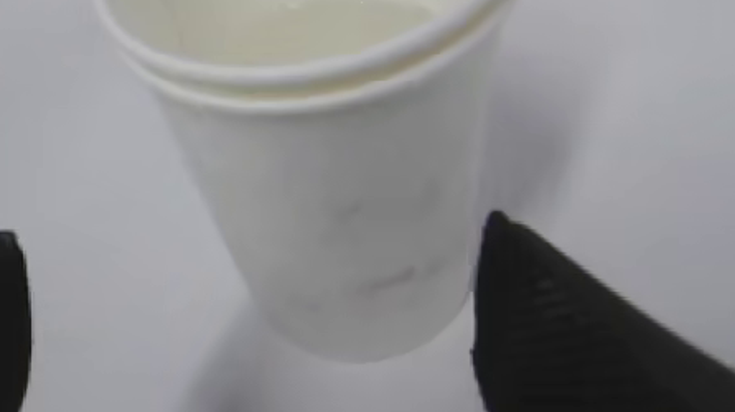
(1) Is it a move to the right to line the TCP up with the cup at <323, 101>? Yes or no?
Solution: Yes
